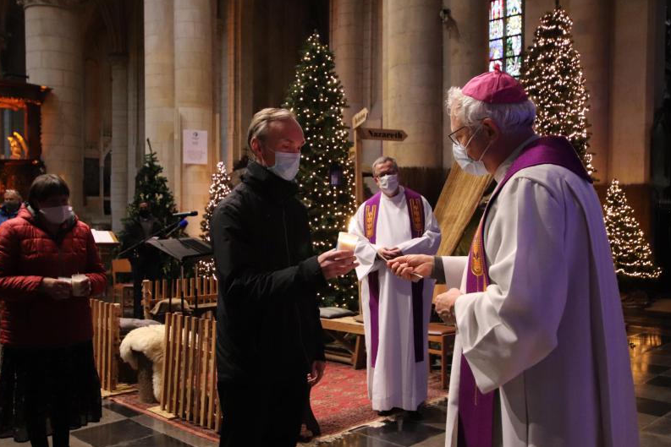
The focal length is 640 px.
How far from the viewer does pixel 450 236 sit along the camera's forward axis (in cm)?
889

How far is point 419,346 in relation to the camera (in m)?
5.61

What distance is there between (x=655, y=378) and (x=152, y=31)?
12884mm

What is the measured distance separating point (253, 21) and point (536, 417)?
2124 centimetres

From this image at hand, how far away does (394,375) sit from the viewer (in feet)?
18.1

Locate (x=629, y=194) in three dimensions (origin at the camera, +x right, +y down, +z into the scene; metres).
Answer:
(6.36, -0.62, 13.83)

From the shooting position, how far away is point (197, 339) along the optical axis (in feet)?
17.2

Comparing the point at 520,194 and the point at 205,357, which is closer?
the point at 520,194

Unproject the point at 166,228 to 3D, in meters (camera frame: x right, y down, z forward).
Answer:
(-1.80, 0.05, 6.76)

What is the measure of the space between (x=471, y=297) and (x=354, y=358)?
5585 millimetres

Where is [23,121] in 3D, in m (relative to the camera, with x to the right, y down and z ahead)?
(-14.96, -4.90, 30.44)

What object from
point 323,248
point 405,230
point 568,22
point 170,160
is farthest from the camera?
point 170,160

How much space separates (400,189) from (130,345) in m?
2.87

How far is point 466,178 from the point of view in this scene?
9.14 m

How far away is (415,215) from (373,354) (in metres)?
1.32

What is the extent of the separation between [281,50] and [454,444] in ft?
73.6

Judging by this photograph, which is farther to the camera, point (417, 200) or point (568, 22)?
point (568, 22)

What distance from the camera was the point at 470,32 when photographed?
429 inches

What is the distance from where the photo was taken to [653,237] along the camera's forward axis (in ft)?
45.9

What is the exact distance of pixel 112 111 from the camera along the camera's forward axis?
28166mm

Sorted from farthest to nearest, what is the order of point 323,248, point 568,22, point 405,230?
1. point 568,22
2. point 323,248
3. point 405,230

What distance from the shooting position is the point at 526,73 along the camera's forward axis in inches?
479

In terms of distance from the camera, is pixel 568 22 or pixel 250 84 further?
pixel 250 84
